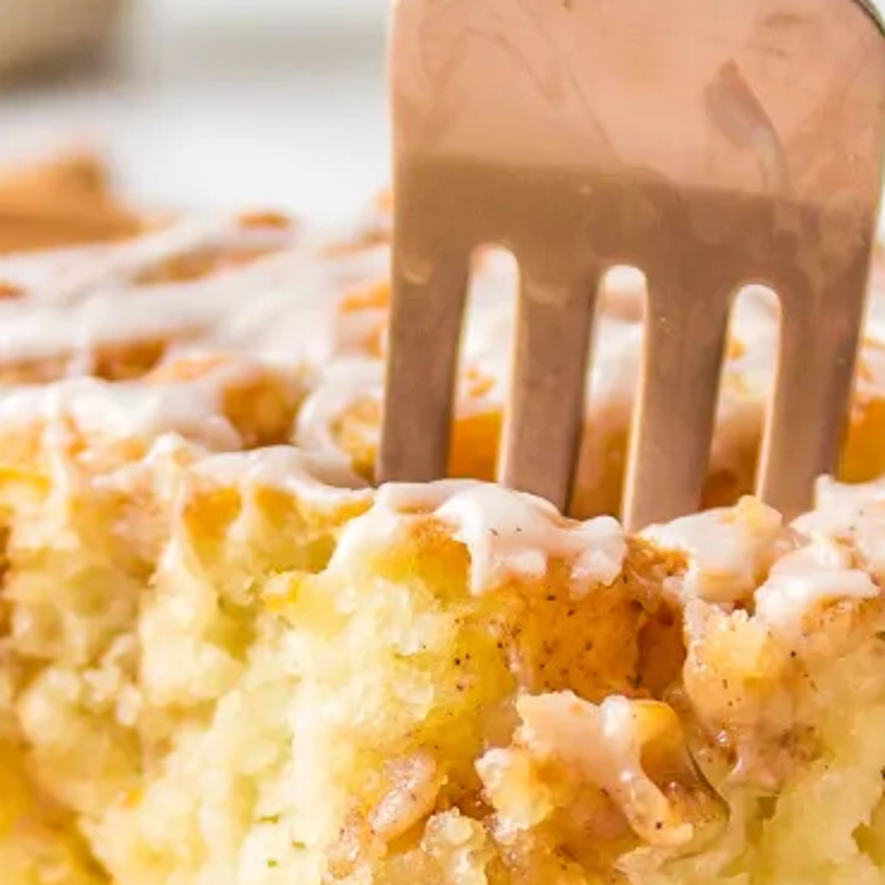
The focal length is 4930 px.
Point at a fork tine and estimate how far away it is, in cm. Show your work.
Position in the image: (422, 352)
Edge pixels: (412, 484), (414, 221)
Size in the image = √((414 − 412)² + (484 − 221)²) = 263 px
Actual size ≈ 1.4 cm
Depth = focal length × actual size / size in the image = 4930 × 1.4 / 263 = 26.2 cm
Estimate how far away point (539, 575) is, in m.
0.245
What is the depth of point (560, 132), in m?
0.257
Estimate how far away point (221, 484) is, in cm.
25.6
